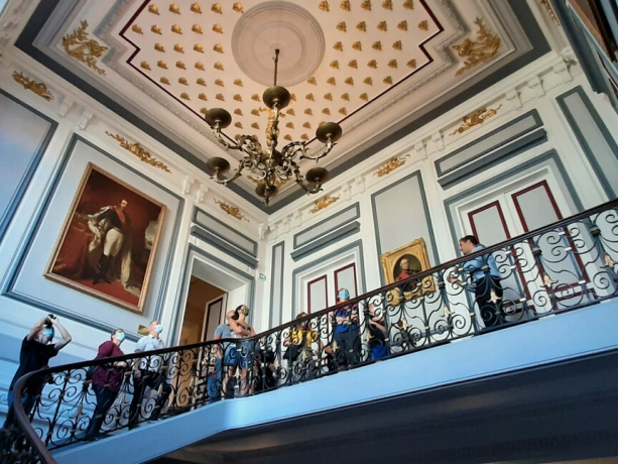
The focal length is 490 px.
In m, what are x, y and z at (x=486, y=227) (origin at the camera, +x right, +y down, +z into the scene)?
(2.22, -0.06, 6.29)

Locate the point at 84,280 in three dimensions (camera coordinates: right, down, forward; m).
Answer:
(-2.97, 0.64, 6.29)

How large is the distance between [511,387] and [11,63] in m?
7.19

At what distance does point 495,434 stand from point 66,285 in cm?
511

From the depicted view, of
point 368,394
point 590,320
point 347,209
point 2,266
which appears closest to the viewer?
point 590,320

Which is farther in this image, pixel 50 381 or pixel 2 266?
pixel 2 266

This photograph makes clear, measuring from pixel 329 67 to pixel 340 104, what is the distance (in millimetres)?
704

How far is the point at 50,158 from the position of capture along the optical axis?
661 centimetres

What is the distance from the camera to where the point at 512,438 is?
4193mm

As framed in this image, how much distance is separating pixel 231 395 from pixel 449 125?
17.0 feet

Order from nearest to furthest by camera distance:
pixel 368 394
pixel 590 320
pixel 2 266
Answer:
1. pixel 590 320
2. pixel 368 394
3. pixel 2 266

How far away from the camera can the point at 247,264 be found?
28.6 ft

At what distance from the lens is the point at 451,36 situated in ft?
21.9

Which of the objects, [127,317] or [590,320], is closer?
[590,320]

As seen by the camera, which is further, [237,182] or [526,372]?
[237,182]

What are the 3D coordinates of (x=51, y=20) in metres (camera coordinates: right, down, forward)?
(-3.41, -2.79, 6.30)

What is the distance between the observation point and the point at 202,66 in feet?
23.3

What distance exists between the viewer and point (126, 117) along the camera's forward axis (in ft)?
25.6

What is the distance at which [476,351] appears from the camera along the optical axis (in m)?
3.57

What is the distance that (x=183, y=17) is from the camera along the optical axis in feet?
21.3

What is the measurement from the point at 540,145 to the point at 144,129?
5955 mm

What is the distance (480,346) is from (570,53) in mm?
4814

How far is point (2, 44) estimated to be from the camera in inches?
249
